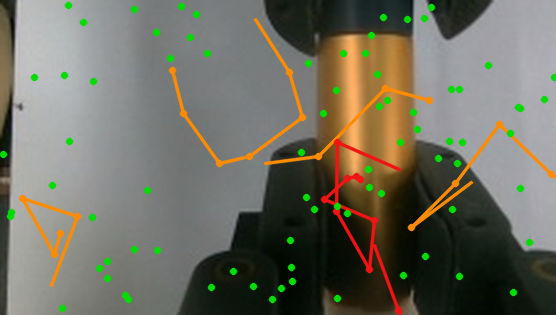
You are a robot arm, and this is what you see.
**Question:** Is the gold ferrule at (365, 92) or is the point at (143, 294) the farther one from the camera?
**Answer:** The point at (143, 294)

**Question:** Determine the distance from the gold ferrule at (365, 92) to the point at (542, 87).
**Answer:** 8.4 centimetres

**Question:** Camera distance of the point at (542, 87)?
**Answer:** 13.7 centimetres

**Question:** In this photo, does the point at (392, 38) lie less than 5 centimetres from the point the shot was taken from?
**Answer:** No

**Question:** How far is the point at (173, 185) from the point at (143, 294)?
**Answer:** 3.1 centimetres

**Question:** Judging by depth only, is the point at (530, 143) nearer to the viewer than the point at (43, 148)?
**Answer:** Yes

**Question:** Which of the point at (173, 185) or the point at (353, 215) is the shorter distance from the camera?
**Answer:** The point at (353, 215)

